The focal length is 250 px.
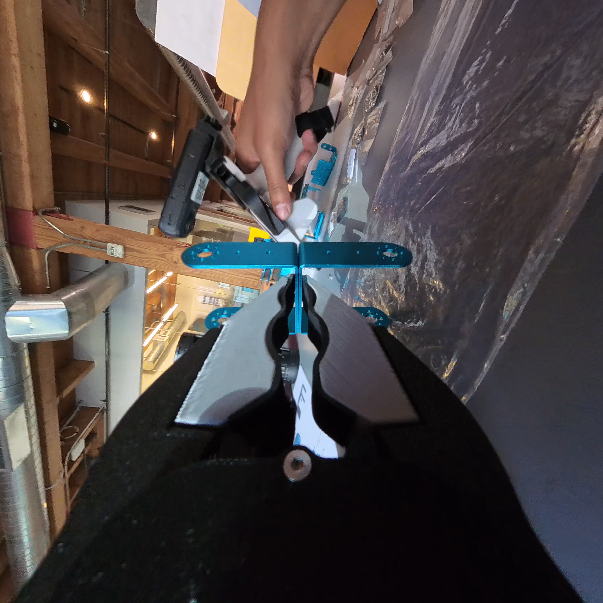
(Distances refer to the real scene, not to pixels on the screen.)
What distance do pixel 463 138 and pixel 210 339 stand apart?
6.78 inches

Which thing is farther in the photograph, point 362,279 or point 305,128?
point 305,128

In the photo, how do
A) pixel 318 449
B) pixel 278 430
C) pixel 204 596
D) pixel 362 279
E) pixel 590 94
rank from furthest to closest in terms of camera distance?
pixel 278 430
pixel 318 449
pixel 362 279
pixel 590 94
pixel 204 596

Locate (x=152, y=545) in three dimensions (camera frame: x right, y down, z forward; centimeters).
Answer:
(-2.4, 4.0, 4.1)

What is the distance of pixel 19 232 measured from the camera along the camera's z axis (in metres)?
2.26

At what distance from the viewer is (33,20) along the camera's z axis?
190.7cm

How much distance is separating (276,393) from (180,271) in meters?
2.85

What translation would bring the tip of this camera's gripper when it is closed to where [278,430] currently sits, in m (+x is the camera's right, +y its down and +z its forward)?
(-0.026, 0.159, 0.132)

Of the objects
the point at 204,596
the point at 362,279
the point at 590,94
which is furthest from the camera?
the point at 362,279

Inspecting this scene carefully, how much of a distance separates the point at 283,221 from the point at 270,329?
0.21 m

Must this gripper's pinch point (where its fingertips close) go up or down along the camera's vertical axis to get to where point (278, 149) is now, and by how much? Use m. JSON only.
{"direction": "up", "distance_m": 0.135}

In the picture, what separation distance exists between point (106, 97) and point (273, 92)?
4.42m

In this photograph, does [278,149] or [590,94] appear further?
[278,149]

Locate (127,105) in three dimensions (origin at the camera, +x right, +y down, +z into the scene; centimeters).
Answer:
(-304.6, -342.5, 442.5)

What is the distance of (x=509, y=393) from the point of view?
9.6cm

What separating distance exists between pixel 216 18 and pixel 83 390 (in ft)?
19.11

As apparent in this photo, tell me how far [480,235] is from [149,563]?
0.15 m

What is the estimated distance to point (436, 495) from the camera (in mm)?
47

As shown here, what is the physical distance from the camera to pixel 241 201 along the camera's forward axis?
0.898 feet

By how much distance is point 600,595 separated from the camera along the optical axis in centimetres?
6.6

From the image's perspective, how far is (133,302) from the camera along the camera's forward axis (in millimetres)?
4166

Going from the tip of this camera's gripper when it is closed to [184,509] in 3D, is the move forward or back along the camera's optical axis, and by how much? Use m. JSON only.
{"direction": "back", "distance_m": 0.107}

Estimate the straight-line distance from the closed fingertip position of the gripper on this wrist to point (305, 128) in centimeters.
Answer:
20.9

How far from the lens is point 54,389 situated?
311.5 cm

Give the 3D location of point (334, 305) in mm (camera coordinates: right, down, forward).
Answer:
(14, 2, 107)

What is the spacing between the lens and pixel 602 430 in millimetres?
71

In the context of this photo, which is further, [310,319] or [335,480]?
[310,319]
